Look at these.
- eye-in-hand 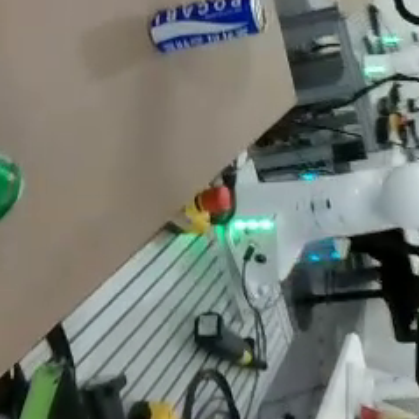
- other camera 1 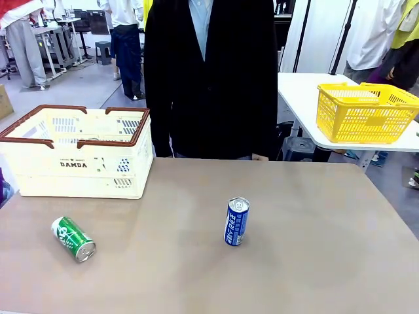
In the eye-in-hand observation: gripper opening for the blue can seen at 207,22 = 2.1 inches
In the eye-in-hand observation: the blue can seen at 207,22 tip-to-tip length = 5.5 inches
